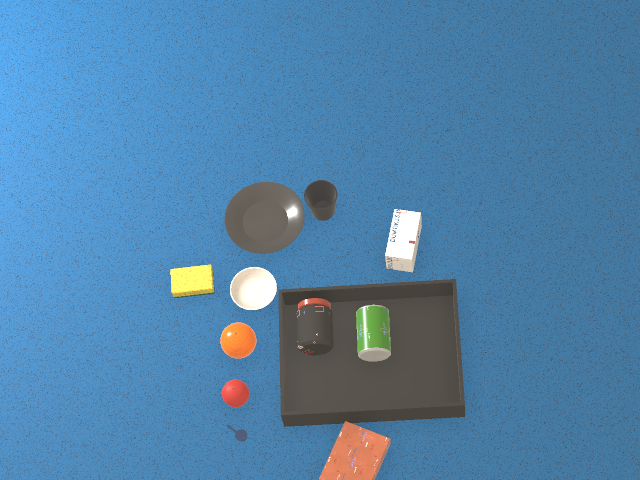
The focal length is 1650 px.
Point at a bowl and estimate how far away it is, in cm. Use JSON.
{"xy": [253, 288], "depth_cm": 380.3}
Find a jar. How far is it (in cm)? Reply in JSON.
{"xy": [314, 326], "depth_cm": 366.3}
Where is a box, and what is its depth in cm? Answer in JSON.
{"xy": [403, 240], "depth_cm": 375.1}
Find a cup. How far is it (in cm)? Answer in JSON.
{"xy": [321, 199], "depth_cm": 388.4}
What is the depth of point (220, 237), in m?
3.87
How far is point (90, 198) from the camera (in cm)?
394.4
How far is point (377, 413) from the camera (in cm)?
359.5
